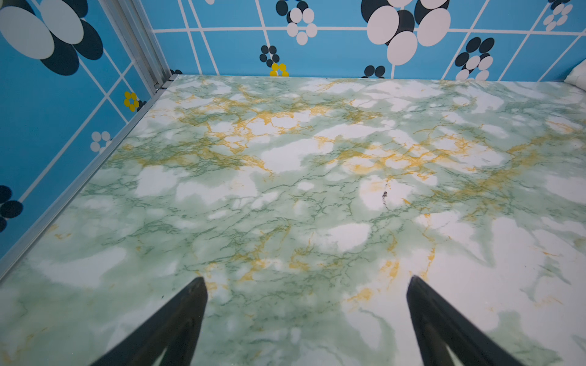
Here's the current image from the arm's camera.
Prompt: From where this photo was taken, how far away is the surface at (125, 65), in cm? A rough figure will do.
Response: 34 centimetres

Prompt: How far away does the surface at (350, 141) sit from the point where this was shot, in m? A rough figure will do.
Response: 0.27 metres

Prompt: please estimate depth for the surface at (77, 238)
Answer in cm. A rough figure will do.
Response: 18 centimetres

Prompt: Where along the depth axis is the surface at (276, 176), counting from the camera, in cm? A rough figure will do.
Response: 23 centimetres

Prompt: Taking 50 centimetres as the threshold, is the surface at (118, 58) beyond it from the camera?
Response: No

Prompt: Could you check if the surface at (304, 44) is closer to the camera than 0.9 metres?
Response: Yes

